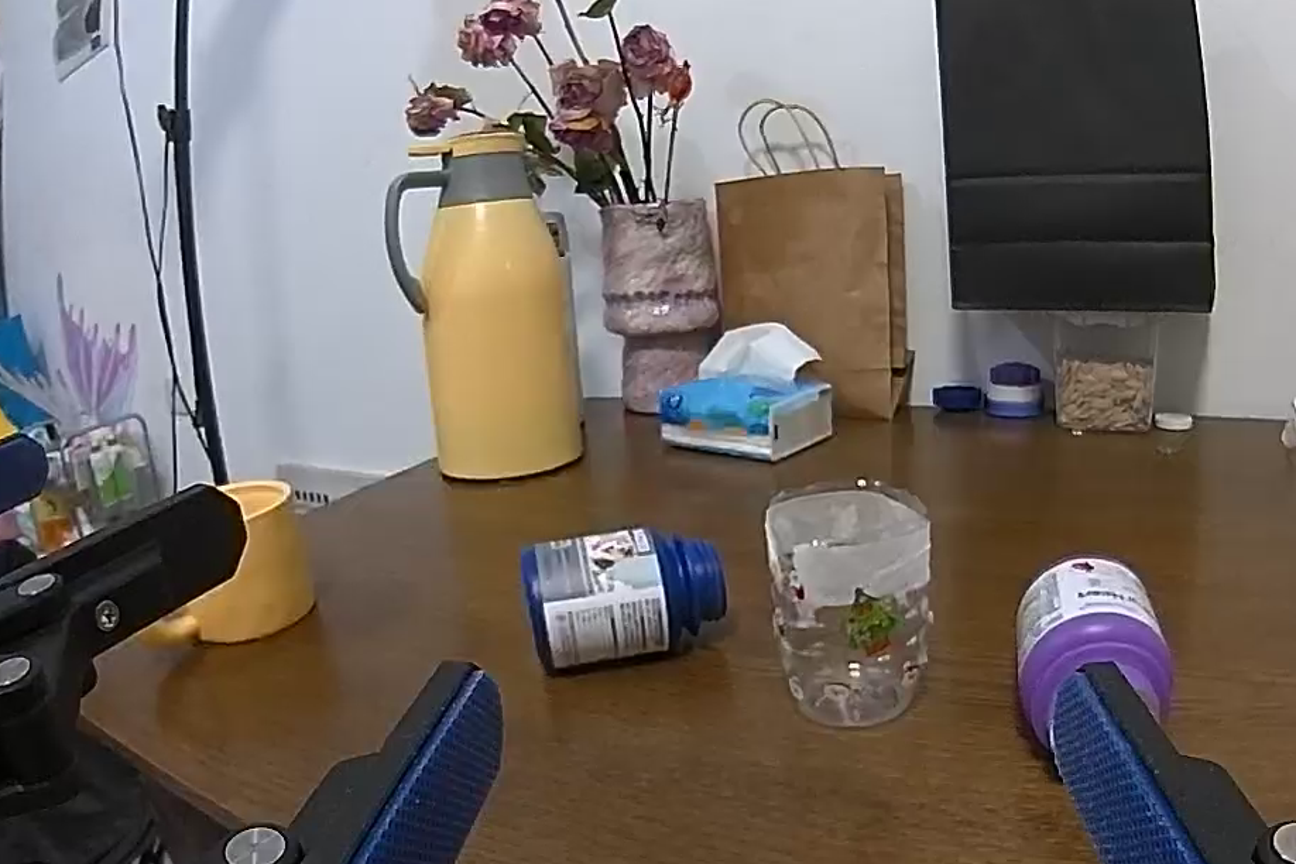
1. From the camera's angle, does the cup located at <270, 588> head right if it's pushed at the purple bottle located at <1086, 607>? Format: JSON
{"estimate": "yes"}
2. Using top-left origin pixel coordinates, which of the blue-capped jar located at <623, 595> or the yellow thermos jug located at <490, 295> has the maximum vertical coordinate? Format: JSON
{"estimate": "the blue-capped jar"}
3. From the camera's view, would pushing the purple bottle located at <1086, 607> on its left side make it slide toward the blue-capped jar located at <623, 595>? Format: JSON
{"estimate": "no"}
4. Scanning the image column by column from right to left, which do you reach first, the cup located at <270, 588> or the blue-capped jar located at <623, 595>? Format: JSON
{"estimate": "the blue-capped jar"}
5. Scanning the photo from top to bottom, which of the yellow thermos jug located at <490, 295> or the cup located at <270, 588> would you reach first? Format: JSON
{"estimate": "the yellow thermos jug"}
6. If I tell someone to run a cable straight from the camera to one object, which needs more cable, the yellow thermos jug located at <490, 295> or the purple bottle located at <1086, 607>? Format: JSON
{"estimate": "the yellow thermos jug"}
